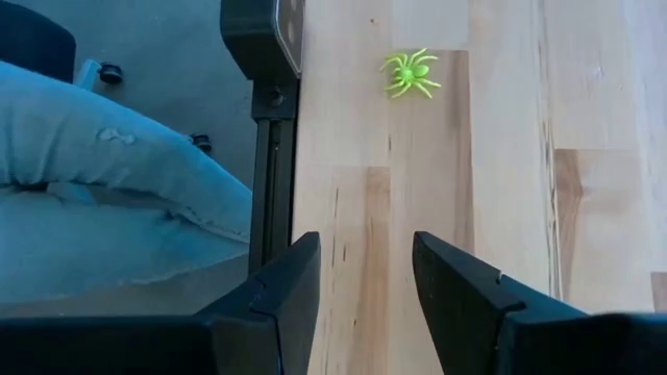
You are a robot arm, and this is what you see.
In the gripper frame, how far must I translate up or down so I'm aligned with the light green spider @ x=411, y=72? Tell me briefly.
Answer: Should be 5.0 centimeters up.
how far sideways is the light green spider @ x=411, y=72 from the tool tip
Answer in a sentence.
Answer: It comes to 2.8 centimeters to the right.
